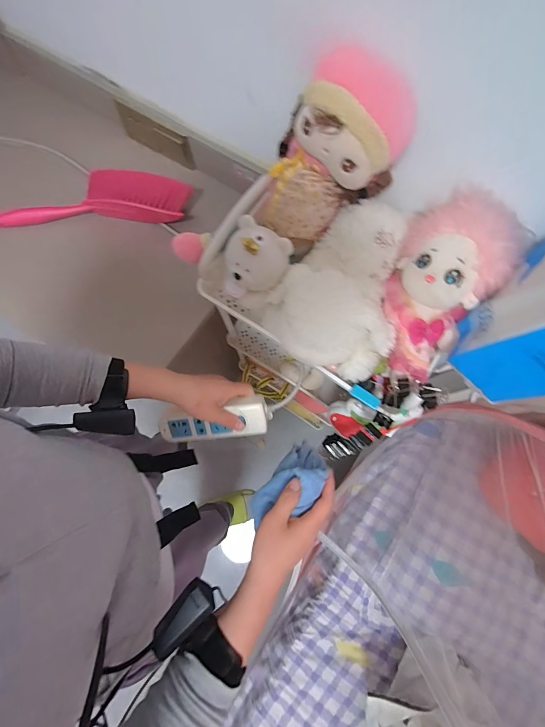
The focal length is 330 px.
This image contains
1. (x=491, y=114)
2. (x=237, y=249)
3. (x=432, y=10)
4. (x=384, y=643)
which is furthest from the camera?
(x=384, y=643)

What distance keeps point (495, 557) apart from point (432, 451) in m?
0.220

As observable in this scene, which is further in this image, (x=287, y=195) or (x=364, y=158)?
(x=287, y=195)

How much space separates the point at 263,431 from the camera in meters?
0.516

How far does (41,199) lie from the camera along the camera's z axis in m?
0.694

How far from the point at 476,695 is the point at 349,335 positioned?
76.1cm

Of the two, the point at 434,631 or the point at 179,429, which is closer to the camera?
the point at 179,429

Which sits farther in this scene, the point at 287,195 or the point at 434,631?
the point at 434,631

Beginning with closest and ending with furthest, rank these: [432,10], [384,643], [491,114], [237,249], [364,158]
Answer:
[364,158] → [237,249] → [432,10] → [491,114] → [384,643]

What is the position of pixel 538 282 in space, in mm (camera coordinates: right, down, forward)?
(275, -84, 349)

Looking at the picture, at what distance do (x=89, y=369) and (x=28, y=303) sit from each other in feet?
1.575

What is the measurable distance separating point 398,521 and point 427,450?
0.171 metres

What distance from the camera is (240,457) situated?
1350 mm

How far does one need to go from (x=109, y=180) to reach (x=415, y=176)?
0.650m

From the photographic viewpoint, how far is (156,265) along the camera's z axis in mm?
734

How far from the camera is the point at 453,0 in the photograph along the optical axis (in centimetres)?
46.1

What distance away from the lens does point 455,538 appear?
26.79 inches

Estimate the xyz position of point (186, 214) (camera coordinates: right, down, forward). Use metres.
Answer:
(-0.169, -0.294, 0.649)

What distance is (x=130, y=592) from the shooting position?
0.344 metres

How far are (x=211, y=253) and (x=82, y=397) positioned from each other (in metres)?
0.253

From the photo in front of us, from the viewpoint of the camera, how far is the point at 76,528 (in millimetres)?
255

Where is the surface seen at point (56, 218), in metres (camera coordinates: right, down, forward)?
(-0.427, -0.286, 0.648)

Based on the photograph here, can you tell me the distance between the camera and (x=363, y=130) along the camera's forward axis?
1.129 feet
